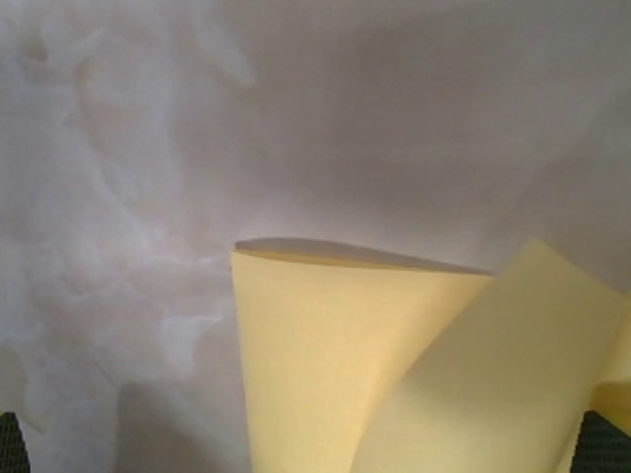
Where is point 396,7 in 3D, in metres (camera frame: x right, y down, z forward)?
(0.013, -0.036, 0.101)

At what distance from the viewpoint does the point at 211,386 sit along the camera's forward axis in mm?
146

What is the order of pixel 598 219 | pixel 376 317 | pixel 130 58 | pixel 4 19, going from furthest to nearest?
pixel 4 19 > pixel 130 58 > pixel 376 317 > pixel 598 219

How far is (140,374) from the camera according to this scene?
0.533ft

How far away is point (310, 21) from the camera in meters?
0.11

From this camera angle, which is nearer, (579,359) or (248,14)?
(579,359)

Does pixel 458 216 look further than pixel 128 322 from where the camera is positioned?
No

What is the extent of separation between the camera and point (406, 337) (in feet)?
0.36

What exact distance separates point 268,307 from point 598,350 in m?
0.06

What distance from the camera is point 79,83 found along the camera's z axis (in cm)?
15.5

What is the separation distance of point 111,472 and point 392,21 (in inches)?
5.53

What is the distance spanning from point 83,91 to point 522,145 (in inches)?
4.19

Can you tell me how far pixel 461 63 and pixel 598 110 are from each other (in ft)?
0.07

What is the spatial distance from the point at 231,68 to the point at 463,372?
69 mm

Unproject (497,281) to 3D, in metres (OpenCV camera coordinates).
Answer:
(0.027, 0.007, 0.100)

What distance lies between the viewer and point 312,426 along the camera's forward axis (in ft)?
0.42

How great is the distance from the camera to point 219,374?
144 mm

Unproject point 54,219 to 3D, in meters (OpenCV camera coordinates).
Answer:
(-0.069, -0.005, 0.173)

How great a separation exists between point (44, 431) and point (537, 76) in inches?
6.90

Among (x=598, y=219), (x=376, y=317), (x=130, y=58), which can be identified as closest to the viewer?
(x=598, y=219)

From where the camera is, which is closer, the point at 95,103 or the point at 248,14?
the point at 248,14

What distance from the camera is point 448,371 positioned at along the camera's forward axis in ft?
0.34

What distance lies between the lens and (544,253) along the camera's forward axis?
0.312 ft
